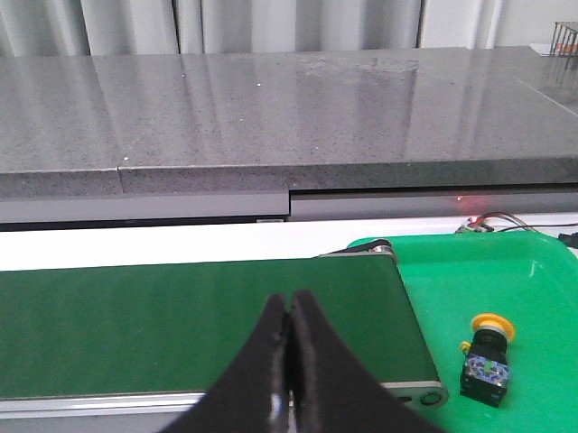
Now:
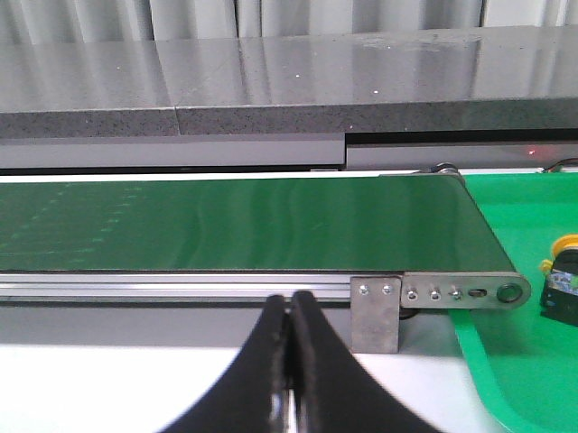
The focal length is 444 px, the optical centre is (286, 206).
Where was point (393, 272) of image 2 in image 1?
hidden
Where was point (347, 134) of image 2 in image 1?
[290, 191]
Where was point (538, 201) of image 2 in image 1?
[462, 260]
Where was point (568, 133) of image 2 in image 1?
[490, 186]
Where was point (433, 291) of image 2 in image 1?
hidden
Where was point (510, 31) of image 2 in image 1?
[444, 55]
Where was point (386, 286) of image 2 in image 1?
hidden
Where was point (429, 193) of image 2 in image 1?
[364, 279]
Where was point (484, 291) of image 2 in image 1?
[409, 398]
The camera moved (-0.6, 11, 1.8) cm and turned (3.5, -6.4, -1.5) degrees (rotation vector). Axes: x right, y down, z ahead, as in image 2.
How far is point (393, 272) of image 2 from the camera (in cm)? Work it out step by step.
Match in image 1: hidden, so can't triangulate
Depth by eye ≈ 29.9 cm
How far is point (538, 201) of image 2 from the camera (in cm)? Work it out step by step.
Match in image 1: (462, 260)
Lens distortion: small
With the camera's turn undone = (462, 260) rotated by (-3.5, 6.4, 1.5) degrees = (522, 297)
Shift in y = 297 - 201 = 96 px
Pixels from centre = 297 - 206 = 91 px
Depth = (focal length × move down - pixels from centre × move ahead) / shift = (444 × 11 - 91 × 1.8) / 96 = (4884 - 163.8) / 96 = 4720.2 / 96 = 49.2 cm
